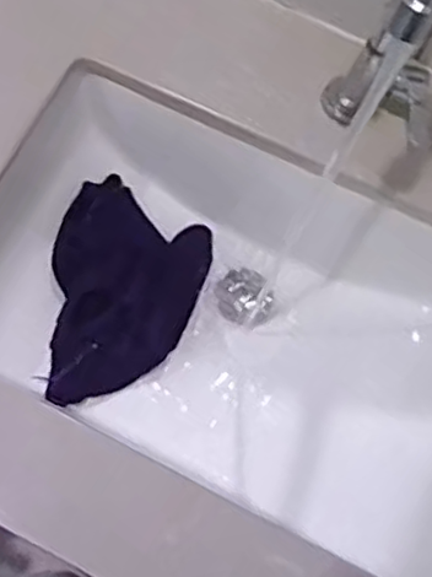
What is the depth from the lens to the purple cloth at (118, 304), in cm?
76.9
